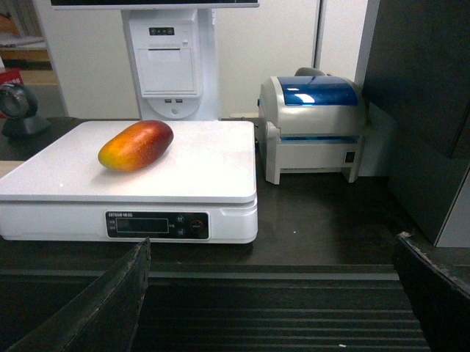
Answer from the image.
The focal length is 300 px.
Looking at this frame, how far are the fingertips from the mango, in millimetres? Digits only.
339

